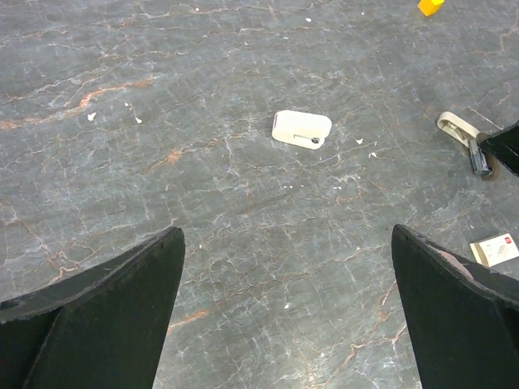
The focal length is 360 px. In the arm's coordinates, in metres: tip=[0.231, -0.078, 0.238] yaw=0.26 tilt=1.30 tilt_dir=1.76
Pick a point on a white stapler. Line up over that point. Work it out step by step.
White stapler: at (301, 129)
Going straight down, the gripper lands at: (229, 300)
Offset right in the image ≈ 0.068 m
Offset up in the image ≈ 0.187 m
Image right, in the arm's axes = (cos(yaw), sin(yaw)) = (cos(0.26), sin(0.26)) = (0.966, 0.257)
Image up, in the arm's axes = (-sin(yaw), cos(yaw)) = (-0.257, 0.966)
Move = offset right * image right + offset up * image up = 0.068 * (0.966, 0.257) + 0.187 * (-0.257, 0.966) = (0.018, 0.198) m
Goal = tip + move = (0.231, -0.078) + (0.018, 0.198) = (0.249, 0.120) m
Length of the move = sqrt(0.018^2 + 0.198^2) = 0.199 m
Lined up to begin with (within 0.02 m)? 0.199 >= 0.02, so no
